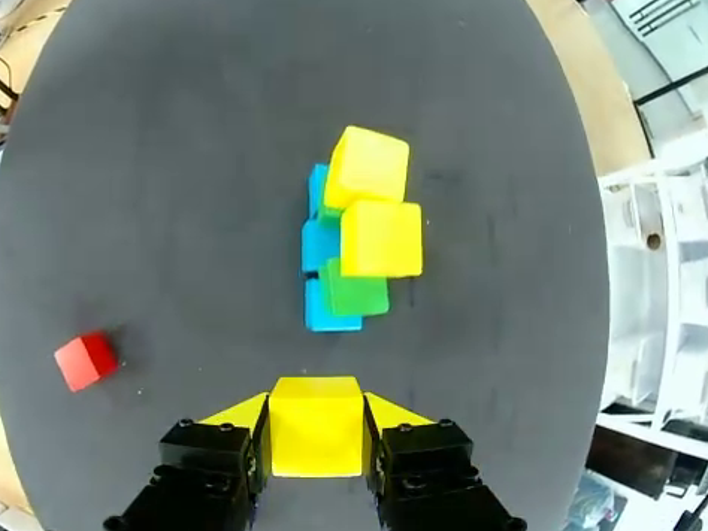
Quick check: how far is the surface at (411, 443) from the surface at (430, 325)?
16 centimetres
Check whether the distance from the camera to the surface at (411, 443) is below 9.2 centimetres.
Yes
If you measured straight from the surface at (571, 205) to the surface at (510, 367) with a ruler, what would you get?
19 centimetres
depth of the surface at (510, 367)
25 centimetres
